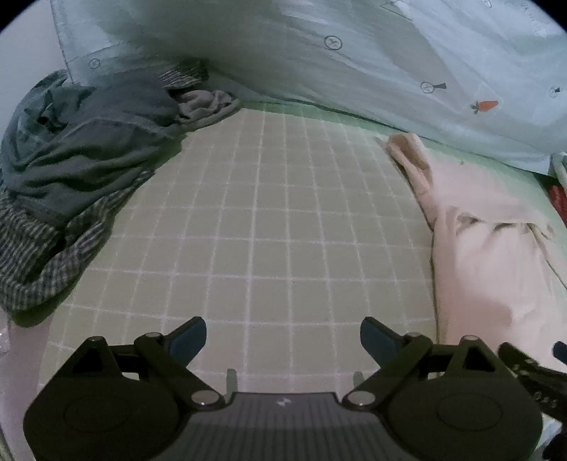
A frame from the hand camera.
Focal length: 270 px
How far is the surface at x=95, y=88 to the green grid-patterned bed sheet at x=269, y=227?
47.5 cm
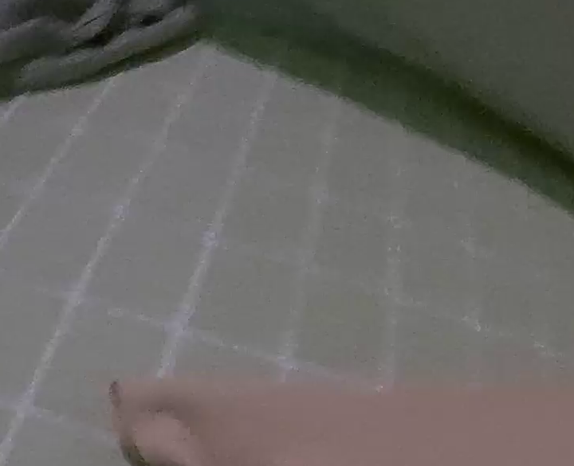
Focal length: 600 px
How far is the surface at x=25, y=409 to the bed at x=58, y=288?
4.8 cm
